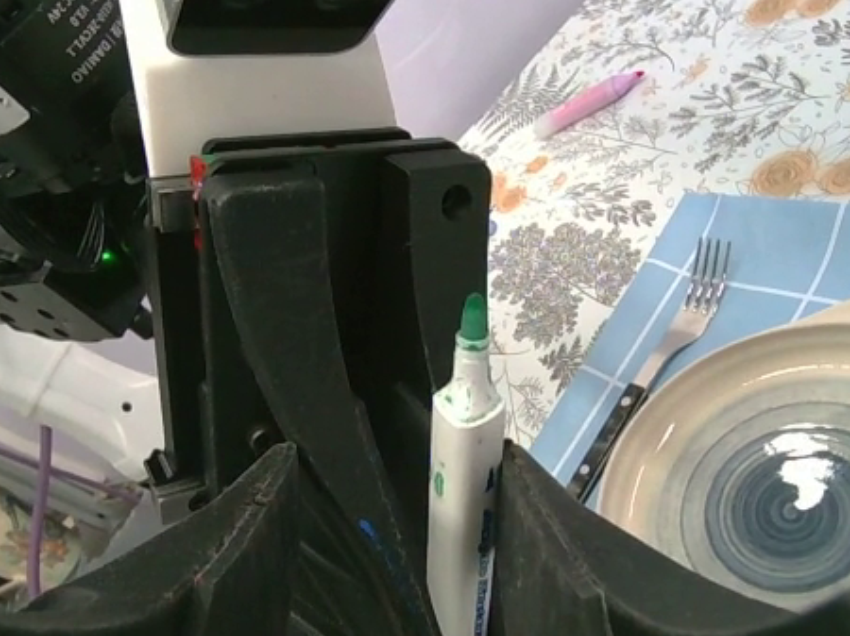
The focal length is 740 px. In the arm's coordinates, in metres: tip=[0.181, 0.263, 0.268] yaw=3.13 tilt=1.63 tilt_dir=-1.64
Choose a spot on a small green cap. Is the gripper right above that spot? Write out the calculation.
Small green cap: pixel (475, 319)
Spot straight below the gripper: (399, 462)
Error right in the image ≈ 0.033 m
Error up in the image ≈ 0.002 m
Image right, in the arm's axes = (cos(yaw), sin(yaw)) = (cos(3.13), sin(3.13)) = (-1.000, 0.012)
Image up, in the arm's axes = (-sin(yaw), cos(yaw)) = (-0.012, -1.000)
Move = error right × image right + error up × image up = 0.033 × (-1.000, 0.012) + 0.002 × (-0.012, -1.000) = (-0.033, -0.002) m
Target = tip + move = (0.181, 0.263) + (-0.033, -0.002) = (0.148, 0.261) m
Length of the move = √((-0.033)² + (-0.002)²) = 0.033 m
Lined up (within 0.02 m)? 0.033 ≥ 0.02, so no
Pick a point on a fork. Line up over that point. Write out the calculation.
Fork: pixel (711, 265)
Spot straight below the gripper: (399, 462)
Error right in the image ≈ 0.039 m
Error up in the image ≈ 0.263 m
Image right, in the arm's axes = (cos(yaw), sin(yaw)) = (cos(3.13), sin(3.13)) = (-1.000, 0.012)
Image up, in the arm's axes = (-sin(yaw), cos(yaw)) = (-0.012, -1.000)
Move = error right × image right + error up × image up = 0.039 × (-1.000, 0.012) + 0.263 × (-0.012, -1.000) = (-0.042, -0.263) m
Target = tip + move = (0.181, 0.263) + (-0.042, -0.263) = (0.139, 0.000) m
Length of the move = √((-0.042)² + (-0.263)²) = 0.266 m
Lined up already (within 0.02 m)? 0.266 ≥ 0.02, so no
